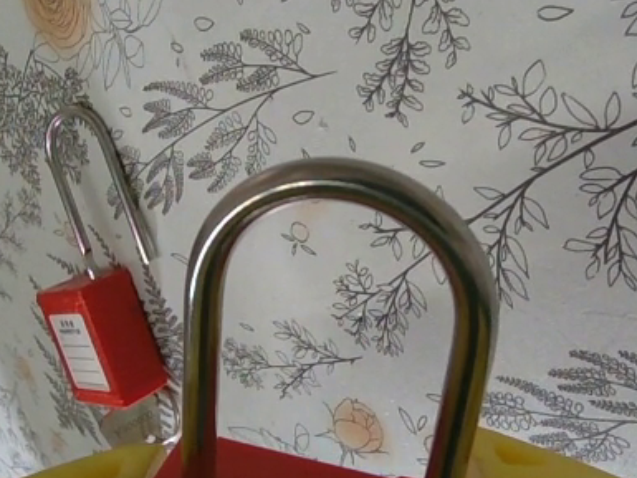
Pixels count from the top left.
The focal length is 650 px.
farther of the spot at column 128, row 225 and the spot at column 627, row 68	The spot at column 128, row 225.
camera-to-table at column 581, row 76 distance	11.0 cm.
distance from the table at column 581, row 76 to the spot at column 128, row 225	15.4 cm.
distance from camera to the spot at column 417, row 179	13.8 cm.
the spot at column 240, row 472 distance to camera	8.3 cm.
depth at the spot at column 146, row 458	8.2 cm.
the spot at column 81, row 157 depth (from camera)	22.0 cm.
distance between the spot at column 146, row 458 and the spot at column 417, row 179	8.1 cm.
